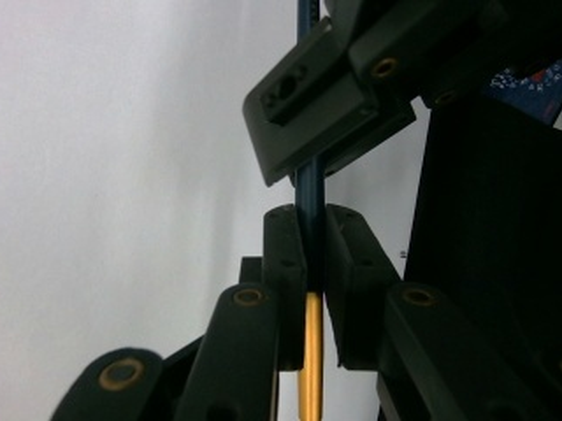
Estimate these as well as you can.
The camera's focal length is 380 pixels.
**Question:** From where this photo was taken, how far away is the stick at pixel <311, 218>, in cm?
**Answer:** 8.8

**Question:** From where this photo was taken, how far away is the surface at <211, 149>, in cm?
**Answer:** 16.2

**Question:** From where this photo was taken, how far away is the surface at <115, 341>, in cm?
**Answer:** 16.5

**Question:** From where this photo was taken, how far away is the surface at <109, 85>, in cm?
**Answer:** 15.8

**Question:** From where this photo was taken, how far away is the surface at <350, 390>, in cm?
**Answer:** 17.0

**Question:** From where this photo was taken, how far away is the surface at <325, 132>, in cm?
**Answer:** 9.7

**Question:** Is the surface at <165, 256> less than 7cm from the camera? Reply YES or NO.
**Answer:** NO.

